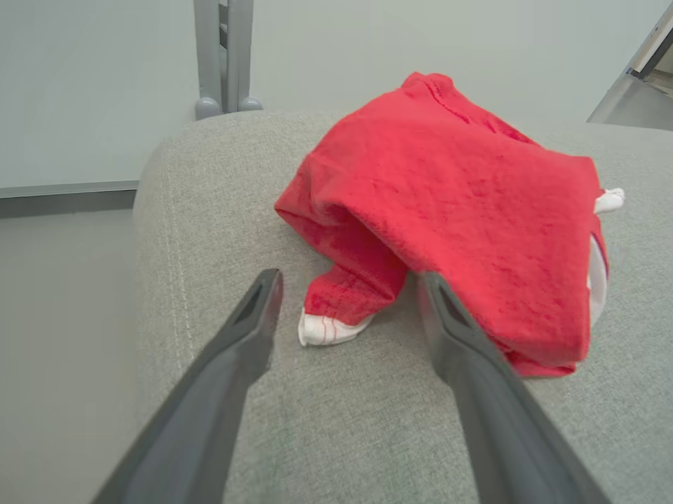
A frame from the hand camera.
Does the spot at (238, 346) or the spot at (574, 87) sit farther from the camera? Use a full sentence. Looking at the spot at (238, 346) and the spot at (574, 87), the one further back is the spot at (574, 87).
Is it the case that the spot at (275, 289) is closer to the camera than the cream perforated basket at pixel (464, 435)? I don't see the cream perforated basket anywhere in the frame.
